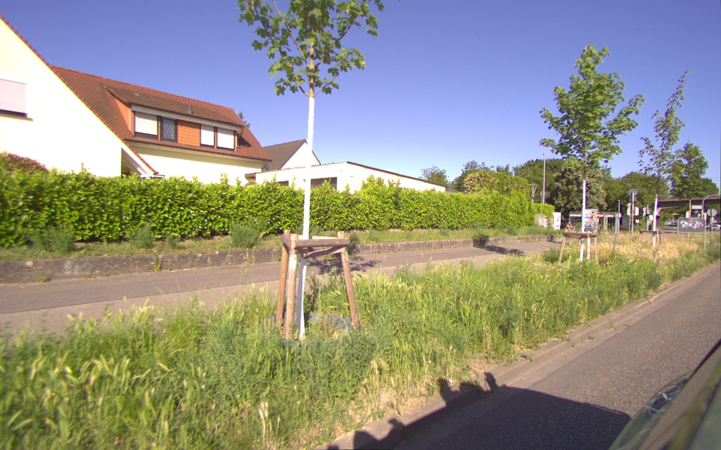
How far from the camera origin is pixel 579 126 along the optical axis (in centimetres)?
912

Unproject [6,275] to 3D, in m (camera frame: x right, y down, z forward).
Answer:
(-5.64, 0.85, 6.02)

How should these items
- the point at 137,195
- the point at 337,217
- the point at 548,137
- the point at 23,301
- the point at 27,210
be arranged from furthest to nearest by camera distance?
the point at 337,217 → the point at 548,137 → the point at 137,195 → the point at 27,210 → the point at 23,301

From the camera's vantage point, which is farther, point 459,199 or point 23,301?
point 459,199

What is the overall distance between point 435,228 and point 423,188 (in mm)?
1897

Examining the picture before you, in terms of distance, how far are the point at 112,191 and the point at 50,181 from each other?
3.40ft

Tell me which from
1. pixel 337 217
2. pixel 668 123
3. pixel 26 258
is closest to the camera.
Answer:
pixel 26 258

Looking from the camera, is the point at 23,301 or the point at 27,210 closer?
the point at 23,301

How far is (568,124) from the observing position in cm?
986

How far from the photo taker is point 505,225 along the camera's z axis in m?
23.5

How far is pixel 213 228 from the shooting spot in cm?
965

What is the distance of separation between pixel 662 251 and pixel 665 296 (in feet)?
16.3

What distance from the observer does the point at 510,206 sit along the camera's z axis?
75.8 feet

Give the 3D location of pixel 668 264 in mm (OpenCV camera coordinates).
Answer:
(7991, 1065, 9514)

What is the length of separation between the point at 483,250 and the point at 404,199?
363 cm

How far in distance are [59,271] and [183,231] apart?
2812 millimetres

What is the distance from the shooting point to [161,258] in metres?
7.56

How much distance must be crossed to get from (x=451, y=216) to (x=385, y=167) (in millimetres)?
4120

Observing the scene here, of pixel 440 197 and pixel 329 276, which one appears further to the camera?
pixel 440 197

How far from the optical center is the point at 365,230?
1395 centimetres

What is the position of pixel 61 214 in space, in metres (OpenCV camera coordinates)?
(-5.73, -0.12, 7.27)

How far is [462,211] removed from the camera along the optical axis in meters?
18.9

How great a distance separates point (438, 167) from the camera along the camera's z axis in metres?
64.5
